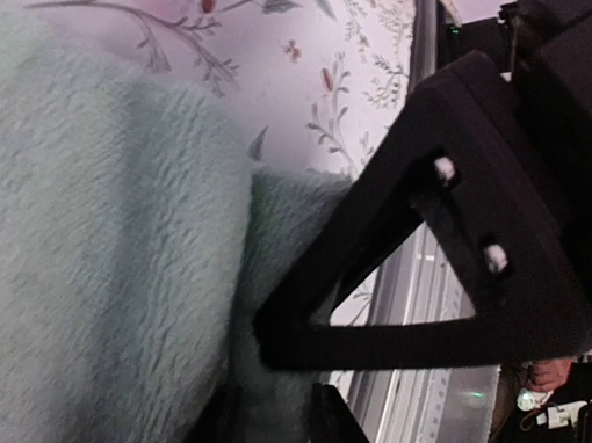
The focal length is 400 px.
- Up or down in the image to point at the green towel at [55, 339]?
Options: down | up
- up
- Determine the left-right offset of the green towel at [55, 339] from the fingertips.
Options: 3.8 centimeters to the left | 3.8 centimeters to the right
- 3.8 centimeters to the left
